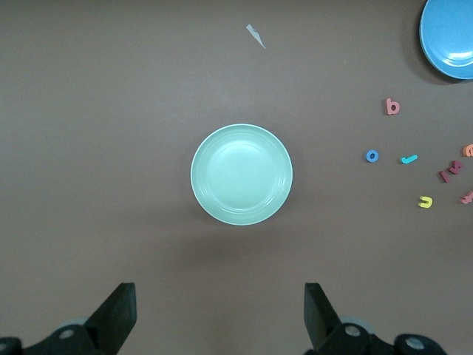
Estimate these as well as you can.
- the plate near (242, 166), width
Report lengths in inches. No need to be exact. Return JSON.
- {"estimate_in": 8}
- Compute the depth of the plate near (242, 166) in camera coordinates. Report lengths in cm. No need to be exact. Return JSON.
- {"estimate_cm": 57}
